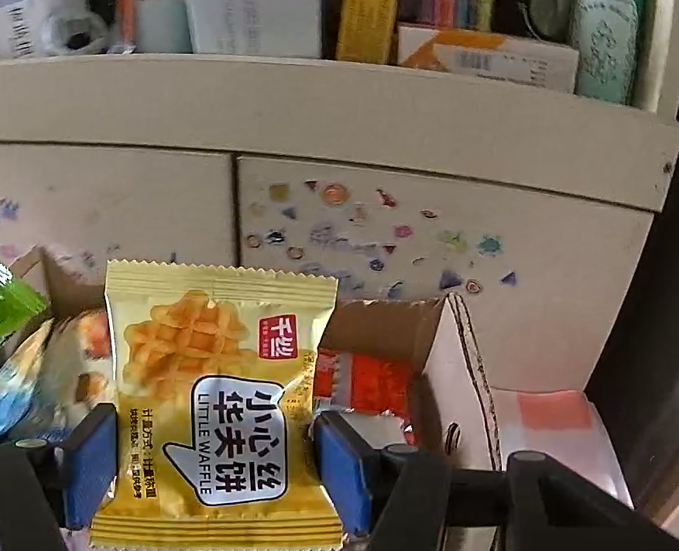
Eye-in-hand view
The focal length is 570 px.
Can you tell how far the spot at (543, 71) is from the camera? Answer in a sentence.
Its depth is about 12.5in.
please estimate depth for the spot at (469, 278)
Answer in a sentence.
It's roughly 14.2in from the lens.
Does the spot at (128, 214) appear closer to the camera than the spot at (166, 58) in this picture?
No.
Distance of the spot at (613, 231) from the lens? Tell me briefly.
Maybe 13.0in.
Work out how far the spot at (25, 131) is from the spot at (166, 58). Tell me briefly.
Approximately 4.7in.
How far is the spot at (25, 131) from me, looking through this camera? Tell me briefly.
Maybe 13.2in.
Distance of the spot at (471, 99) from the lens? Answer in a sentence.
The camera is 11.8in from the spot at (471, 99).
